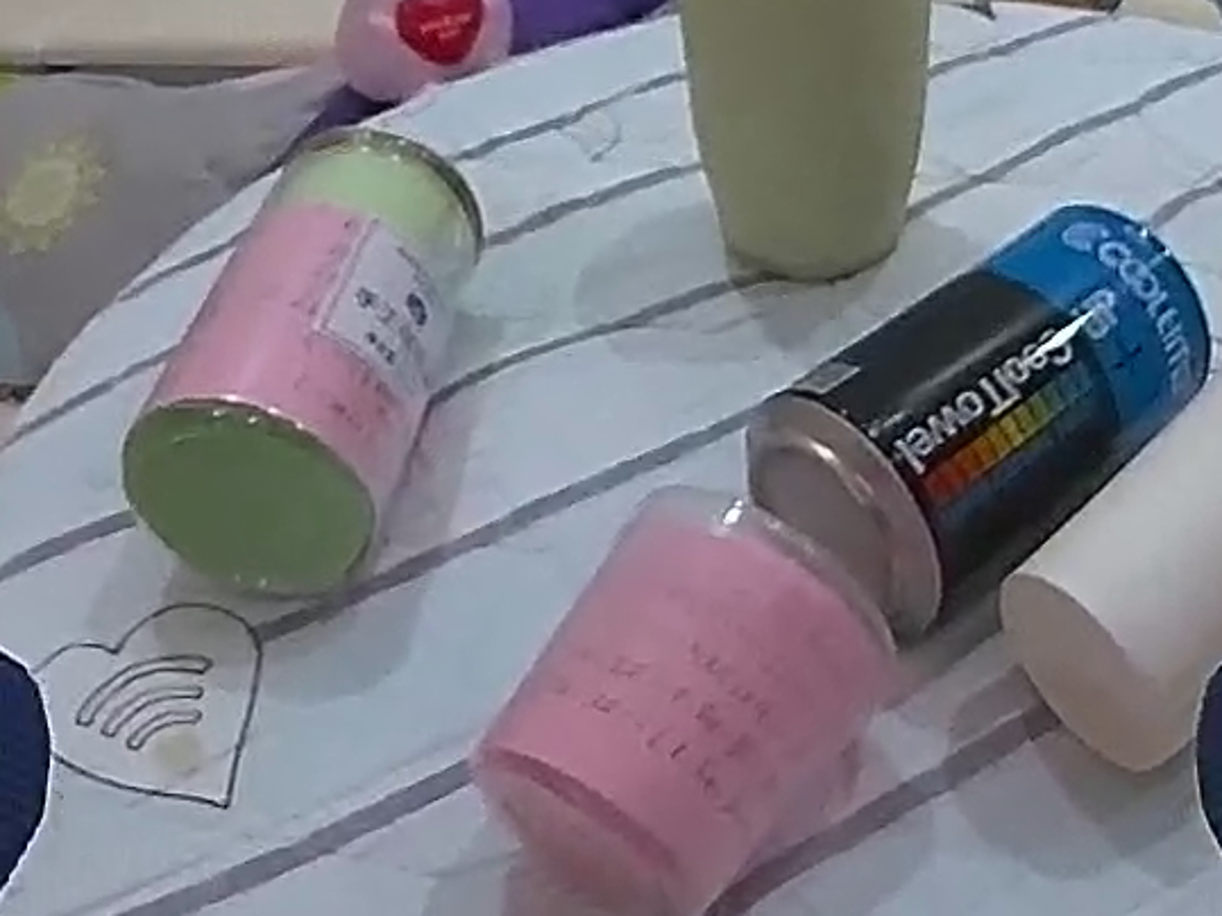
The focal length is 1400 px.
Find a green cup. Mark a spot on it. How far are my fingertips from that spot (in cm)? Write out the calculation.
Where the fingertips would meet: pixel (612, 615), depth ≈ 13.1 cm
Green cup: pixel (799, 89), depth ≈ 40.8 cm
Ahead = object depth − fingertip depth = 40.8 − 13.1 = 27.7 cm
Right of the fingertips ≈ 5.4 cm
Down from the fingertips ≈ -8.2 cm
Straight-line distance = √(ahead² + right² + down²) = √(27.7² + 5.4² + (-8.2)²) = 29.4 cm
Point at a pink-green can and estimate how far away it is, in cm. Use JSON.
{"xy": [300, 388], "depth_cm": 32.8}
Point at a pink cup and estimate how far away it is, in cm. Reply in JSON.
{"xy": [692, 728], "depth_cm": 24.7}
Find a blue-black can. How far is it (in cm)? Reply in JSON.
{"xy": [980, 422], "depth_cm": 30.1}
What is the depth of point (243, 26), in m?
1.311
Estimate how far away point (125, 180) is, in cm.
115.0
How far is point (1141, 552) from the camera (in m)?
0.263
